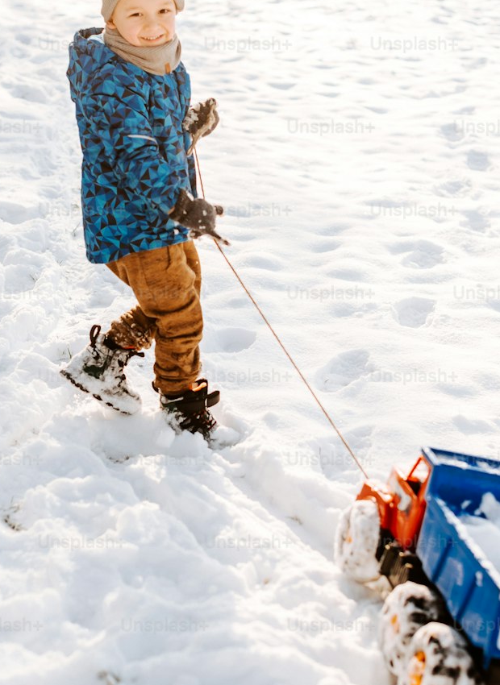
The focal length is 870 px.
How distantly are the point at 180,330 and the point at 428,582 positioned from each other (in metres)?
1.33

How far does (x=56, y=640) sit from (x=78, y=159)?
13.4 feet

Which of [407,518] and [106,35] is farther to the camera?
[106,35]

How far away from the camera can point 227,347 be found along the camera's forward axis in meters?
4.16

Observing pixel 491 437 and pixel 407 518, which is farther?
pixel 491 437

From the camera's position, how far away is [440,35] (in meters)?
9.21

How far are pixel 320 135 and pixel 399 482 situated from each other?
15.2ft

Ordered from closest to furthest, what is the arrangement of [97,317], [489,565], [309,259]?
[489,565] → [97,317] → [309,259]

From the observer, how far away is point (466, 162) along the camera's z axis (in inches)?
253

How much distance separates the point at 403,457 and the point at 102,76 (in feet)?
5.83

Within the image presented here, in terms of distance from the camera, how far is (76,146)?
611 cm

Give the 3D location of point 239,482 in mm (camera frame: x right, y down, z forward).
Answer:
(-38, 523, 3226)

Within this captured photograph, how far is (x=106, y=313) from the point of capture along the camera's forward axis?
419 centimetres

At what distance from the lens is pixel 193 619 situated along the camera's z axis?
8.27 ft

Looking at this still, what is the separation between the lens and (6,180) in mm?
5426

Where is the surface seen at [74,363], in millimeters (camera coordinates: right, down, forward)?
(-690, 82, 3420)

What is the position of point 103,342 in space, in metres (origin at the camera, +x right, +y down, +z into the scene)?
(-0.57, 0.00, 3.42)

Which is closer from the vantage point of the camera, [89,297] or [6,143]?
[89,297]

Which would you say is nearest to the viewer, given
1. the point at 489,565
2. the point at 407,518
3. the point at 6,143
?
the point at 489,565

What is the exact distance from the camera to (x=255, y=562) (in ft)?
9.18

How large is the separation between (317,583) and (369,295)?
214cm

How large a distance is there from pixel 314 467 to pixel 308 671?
1.06 meters

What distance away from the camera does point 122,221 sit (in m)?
3.06
